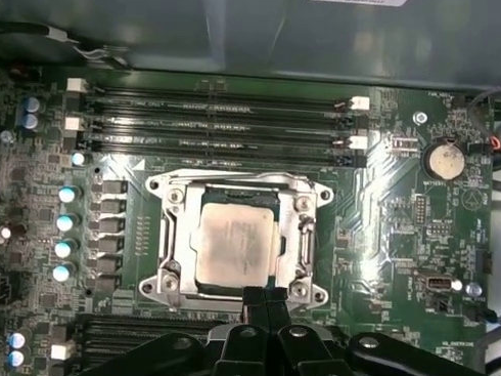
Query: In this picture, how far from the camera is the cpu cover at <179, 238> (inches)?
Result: 8.5 inches
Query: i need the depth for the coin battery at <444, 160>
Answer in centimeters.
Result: 22.2 centimeters
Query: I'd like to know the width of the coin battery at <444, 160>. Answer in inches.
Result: 0.9 inches
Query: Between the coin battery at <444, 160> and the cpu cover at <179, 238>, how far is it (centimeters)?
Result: 15.0 centimeters
